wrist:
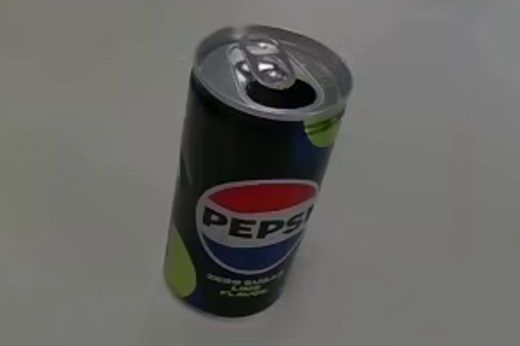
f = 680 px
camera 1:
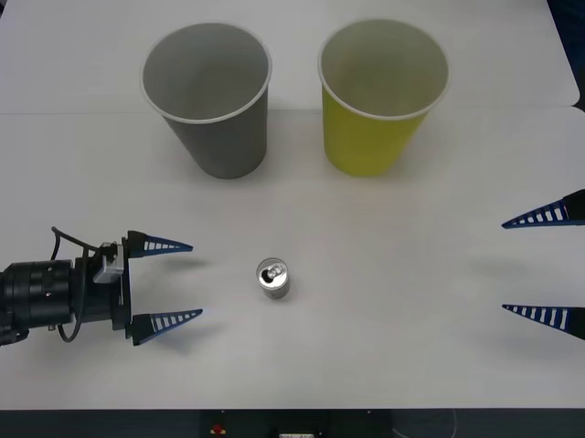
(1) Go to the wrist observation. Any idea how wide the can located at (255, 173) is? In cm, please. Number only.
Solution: 4.9
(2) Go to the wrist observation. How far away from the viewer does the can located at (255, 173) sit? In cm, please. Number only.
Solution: 21.9
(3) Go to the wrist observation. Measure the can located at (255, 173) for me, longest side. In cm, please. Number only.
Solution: 11.3
